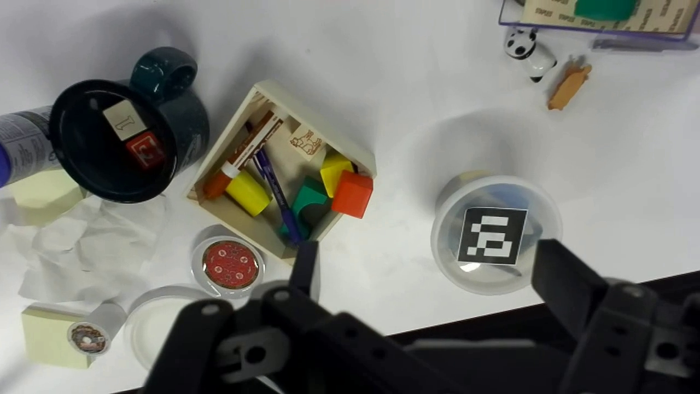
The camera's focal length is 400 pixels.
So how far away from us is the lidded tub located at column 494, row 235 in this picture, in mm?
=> Roughly 373 mm.
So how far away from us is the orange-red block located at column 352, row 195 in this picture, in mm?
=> Roughly 347 mm.
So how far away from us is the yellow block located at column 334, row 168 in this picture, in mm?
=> Roughly 370 mm.
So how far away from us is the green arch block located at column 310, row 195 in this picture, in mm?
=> Roughly 408 mm.
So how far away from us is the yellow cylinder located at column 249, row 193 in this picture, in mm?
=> Roughly 414 mm.
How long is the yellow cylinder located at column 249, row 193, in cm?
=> Roughly 4.4 cm.
